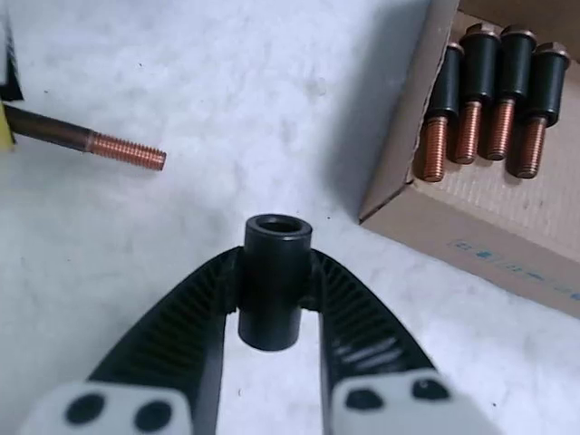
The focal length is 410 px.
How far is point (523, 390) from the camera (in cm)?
17.3
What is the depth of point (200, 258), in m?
0.174
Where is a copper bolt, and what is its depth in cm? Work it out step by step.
Pixel: (469, 121)
Endpoints: (463, 164), (474, 100)
Apparent size = sqrt((474 - 463)^2 + (164 - 100)^2) = 65 px
Physical size ≈ 3.2 cm
Distance = focal length * physical size / apparent size = 410 * 3.2 / 65 = 20.2 cm
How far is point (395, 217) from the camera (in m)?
0.166
